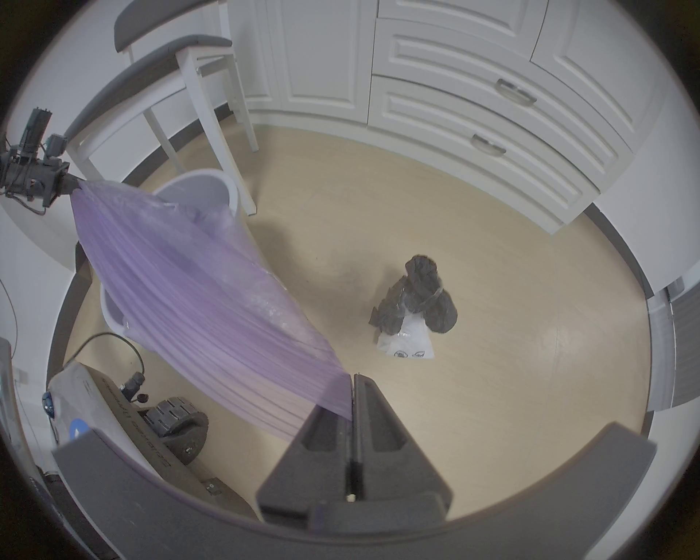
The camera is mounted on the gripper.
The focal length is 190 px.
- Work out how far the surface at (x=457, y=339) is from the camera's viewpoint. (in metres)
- 0.348 m
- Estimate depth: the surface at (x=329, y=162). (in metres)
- 0.574 m
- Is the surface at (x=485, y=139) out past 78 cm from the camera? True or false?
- false
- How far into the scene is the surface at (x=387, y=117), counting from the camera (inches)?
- 19.6 in
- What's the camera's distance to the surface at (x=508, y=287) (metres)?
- 0.400 m
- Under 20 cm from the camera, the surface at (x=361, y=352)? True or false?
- false
